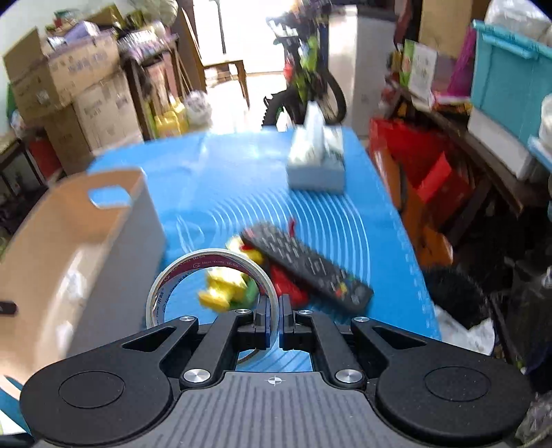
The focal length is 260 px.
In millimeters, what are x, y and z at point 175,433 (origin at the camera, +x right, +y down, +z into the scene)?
(-19, 38, 38)

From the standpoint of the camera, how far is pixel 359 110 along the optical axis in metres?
1.303

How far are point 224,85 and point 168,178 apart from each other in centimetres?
226.4

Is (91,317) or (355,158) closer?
(91,317)

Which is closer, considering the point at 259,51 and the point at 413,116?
the point at 413,116

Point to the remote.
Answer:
(307, 267)

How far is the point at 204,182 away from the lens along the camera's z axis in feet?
1.451

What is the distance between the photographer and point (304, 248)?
0.978 feet

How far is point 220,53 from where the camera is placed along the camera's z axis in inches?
93.79

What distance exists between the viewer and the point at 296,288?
10.70 inches

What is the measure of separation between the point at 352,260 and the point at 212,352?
272mm

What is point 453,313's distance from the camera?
509mm

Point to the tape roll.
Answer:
(191,269)

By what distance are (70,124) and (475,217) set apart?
1426 mm

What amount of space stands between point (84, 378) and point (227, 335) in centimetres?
4.8

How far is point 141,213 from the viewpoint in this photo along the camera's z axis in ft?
0.855

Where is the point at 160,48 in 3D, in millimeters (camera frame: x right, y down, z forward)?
(-675, -1150, 1086)

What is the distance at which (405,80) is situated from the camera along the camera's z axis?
81.2 centimetres

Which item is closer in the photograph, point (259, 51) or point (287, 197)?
point (287, 197)
